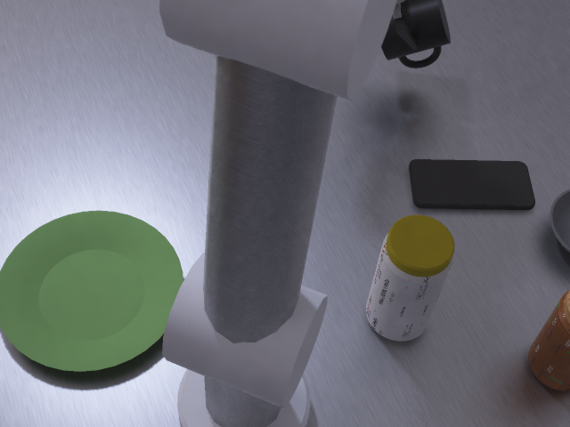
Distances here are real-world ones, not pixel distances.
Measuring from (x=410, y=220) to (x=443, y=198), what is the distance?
0.682ft

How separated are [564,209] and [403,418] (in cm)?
34.0

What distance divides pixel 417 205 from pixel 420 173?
46 millimetres

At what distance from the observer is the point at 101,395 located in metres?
0.88

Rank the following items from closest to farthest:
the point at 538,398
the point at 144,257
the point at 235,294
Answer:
the point at 235,294 < the point at 538,398 < the point at 144,257

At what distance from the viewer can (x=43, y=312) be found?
3.030 feet

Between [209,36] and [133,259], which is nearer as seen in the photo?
[209,36]

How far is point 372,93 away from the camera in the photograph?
45.00 inches

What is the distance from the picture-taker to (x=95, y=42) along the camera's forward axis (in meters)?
1.17

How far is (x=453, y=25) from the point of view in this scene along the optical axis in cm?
123.0

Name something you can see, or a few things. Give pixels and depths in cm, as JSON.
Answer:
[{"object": "plate", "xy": [88, 290], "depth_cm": 94.2}, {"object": "jar", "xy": [410, 277], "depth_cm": 82.5}]

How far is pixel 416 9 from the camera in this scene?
1.05 metres

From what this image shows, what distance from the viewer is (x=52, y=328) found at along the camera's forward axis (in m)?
0.91

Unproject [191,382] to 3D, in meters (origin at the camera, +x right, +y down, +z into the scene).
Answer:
(-0.094, 0.168, 0.853)

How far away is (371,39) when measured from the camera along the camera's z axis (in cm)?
47.5

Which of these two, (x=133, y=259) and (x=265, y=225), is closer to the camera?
(x=265, y=225)

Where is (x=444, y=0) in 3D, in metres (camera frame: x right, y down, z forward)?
(0.236, -0.314, 1.260)

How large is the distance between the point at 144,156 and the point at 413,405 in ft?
1.46
